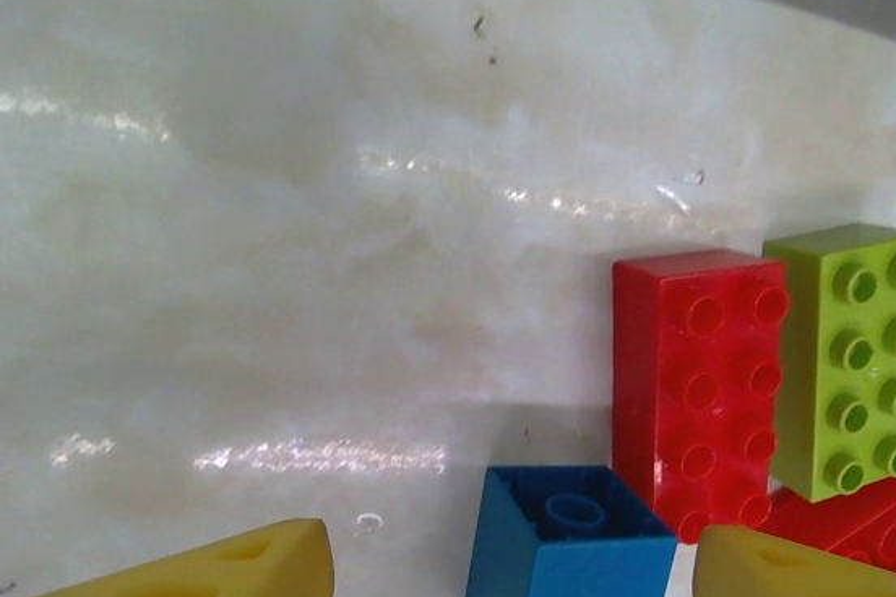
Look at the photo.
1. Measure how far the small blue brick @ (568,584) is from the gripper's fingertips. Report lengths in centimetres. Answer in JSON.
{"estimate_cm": 3.5}
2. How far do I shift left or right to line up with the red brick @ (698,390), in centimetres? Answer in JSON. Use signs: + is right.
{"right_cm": 3.9}
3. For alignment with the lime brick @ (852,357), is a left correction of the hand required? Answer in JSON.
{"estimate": false}
